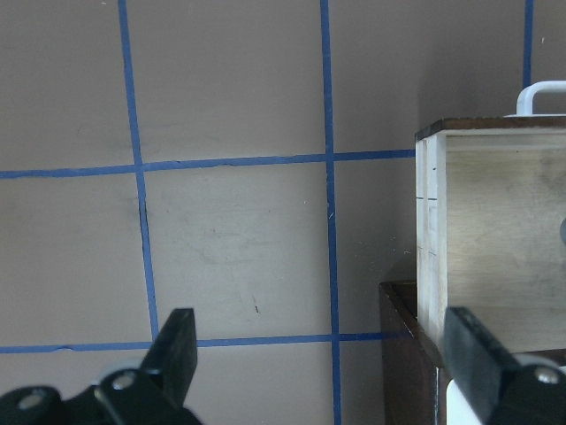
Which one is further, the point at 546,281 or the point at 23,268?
the point at 23,268

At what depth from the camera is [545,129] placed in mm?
340

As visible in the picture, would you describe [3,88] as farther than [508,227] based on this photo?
Yes

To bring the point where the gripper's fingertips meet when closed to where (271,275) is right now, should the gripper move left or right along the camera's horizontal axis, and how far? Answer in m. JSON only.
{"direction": "left", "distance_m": 0.035}

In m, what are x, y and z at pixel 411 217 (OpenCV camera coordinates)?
(0.154, 0.008, 0.523)

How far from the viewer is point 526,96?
359mm

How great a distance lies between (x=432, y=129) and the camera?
354 mm

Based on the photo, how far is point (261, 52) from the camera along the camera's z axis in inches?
19.59

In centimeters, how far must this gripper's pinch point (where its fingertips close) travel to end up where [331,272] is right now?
38.1

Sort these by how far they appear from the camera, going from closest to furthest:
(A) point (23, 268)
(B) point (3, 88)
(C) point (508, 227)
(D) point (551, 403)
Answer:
(D) point (551, 403) → (C) point (508, 227) → (B) point (3, 88) → (A) point (23, 268)

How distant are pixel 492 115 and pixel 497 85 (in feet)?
0.118

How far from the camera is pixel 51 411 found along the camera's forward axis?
92 millimetres

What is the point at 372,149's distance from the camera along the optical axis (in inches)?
20.17

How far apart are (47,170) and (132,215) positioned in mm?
120

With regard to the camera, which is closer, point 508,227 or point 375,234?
point 508,227

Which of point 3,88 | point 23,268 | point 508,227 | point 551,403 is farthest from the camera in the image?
point 23,268

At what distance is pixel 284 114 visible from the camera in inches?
20.00

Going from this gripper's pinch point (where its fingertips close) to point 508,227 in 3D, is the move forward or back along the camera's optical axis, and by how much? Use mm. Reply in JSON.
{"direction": "forward", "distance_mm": 243}

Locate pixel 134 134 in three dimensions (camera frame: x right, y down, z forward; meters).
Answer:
(-0.193, -0.096, 0.513)

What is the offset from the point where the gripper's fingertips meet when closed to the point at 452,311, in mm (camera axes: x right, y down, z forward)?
(42, -6, -23)

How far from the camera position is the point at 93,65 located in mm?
502

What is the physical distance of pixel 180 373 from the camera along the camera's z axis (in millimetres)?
126

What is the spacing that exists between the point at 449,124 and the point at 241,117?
0.261 m

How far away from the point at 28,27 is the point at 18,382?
18.28 inches

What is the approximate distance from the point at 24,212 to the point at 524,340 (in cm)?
59.9

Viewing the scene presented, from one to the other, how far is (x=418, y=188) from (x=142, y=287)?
36.8 cm

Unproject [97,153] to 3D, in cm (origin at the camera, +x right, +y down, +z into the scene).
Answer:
(-24.1, -7.2, 51.7)
